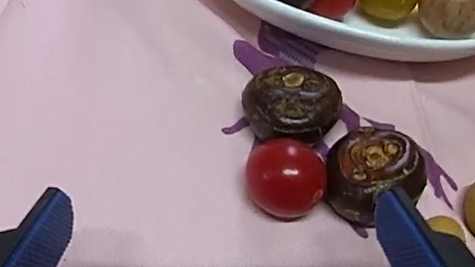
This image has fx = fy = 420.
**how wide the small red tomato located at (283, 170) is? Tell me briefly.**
2.9 cm or so.

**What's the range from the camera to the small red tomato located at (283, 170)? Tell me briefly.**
Maybe 14.2 cm.

